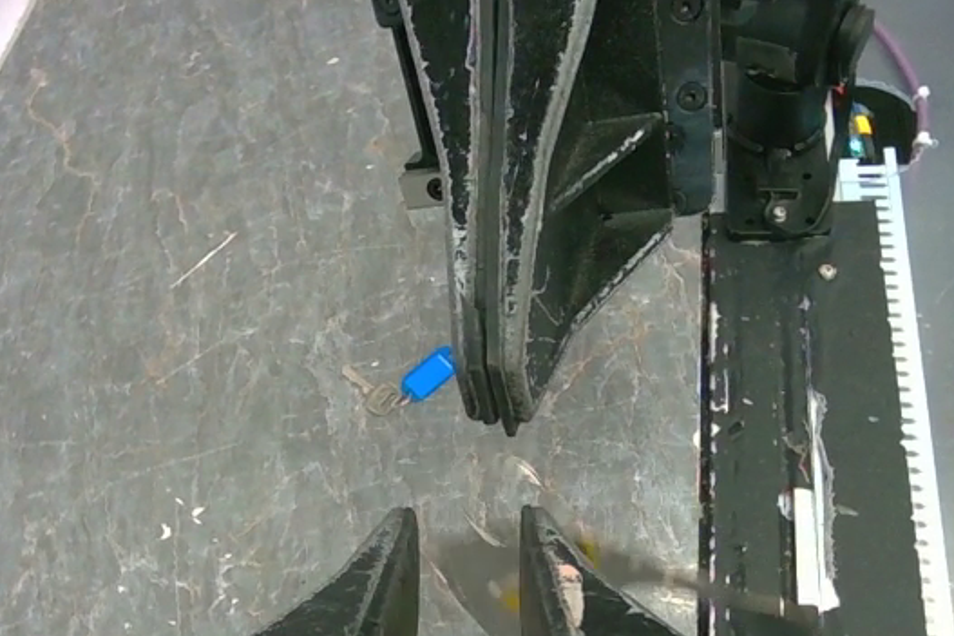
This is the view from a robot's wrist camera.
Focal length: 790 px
Which way, and how far, should the hand shift sideways to be centered on the blue key @ <428, 374> (m)?

0.029 to the left

After a 0.7 metres push forward along its pointing axis, is the end effector still shy of the blue key @ <428, 374>? Yes or no?

No

